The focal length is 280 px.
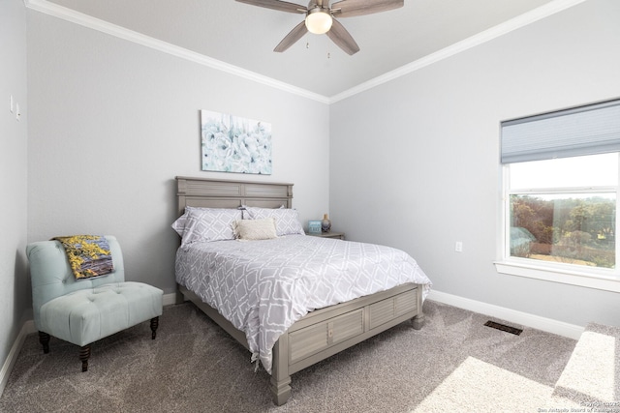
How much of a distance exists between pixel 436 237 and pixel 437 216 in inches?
9.9

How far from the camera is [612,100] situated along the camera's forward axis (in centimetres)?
221

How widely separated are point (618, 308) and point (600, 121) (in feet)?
4.89

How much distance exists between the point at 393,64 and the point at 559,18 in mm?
1548

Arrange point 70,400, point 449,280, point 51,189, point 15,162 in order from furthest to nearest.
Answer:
point 449,280 → point 51,189 → point 15,162 → point 70,400

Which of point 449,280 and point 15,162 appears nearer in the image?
point 15,162

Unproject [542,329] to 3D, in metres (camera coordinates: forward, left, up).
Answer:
(2.49, -2.09, -1.10)

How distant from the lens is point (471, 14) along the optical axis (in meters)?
2.56

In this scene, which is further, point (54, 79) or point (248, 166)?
point (248, 166)

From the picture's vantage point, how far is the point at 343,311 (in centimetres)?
194

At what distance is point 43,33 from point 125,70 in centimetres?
63

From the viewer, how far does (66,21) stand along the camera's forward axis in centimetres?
259

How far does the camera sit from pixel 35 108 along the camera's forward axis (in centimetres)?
246

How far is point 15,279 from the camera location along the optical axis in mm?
2102

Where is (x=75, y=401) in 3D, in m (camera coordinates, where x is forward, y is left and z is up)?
(1.60, 1.35, -1.12)

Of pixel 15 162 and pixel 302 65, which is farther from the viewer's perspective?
pixel 302 65

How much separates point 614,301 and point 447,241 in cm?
134

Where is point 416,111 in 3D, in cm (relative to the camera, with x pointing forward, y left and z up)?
(347, -132, 118)

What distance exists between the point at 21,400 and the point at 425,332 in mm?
2818

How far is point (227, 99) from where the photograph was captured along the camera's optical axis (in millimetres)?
3562

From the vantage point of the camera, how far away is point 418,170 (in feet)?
11.3

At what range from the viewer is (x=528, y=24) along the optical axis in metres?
2.56

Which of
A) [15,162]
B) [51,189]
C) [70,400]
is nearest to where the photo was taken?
[70,400]
